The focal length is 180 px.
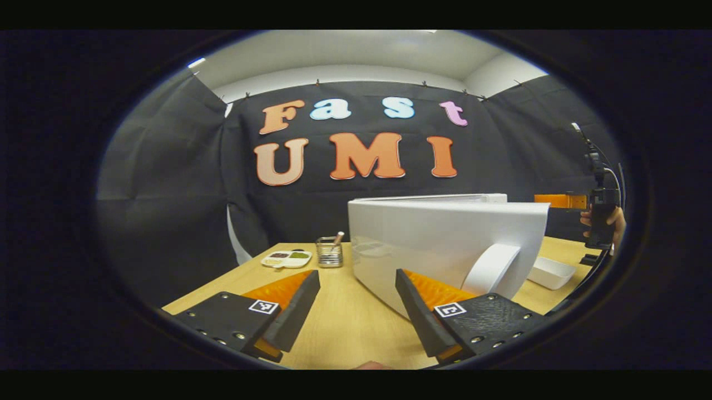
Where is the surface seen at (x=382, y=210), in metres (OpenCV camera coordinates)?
(0.041, 0.013, 0.277)

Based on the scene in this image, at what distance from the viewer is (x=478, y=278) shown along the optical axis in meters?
0.100

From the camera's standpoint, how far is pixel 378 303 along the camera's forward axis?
30.1 cm

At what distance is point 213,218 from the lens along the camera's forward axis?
75.9cm

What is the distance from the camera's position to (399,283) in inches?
5.33

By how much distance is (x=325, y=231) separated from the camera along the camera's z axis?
93.1 cm

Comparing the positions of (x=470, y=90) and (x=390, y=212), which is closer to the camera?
(x=390, y=212)

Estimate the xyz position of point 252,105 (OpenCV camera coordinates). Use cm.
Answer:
(-81.1, -87.1, 102.2)

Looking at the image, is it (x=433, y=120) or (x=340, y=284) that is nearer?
(x=340, y=284)

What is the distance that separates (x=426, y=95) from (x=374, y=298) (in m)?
1.447

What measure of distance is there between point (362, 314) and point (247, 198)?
100.5 centimetres

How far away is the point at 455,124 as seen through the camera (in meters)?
0.978

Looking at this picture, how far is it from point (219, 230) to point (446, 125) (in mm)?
1603

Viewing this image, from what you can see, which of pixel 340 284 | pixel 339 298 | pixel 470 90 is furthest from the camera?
pixel 470 90

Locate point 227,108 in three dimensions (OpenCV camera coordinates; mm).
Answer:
(-1118, -935, 1021)

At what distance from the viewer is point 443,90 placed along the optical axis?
41.57 inches

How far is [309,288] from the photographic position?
0.385 feet

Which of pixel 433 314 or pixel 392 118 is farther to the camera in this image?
pixel 392 118

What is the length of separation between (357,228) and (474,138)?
3.803 feet

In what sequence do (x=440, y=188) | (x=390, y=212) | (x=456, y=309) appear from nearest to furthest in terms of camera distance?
(x=456, y=309) < (x=390, y=212) < (x=440, y=188)

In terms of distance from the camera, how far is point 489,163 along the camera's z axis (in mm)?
934

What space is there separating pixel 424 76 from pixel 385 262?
1.887 metres

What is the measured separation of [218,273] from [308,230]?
64.4 cm
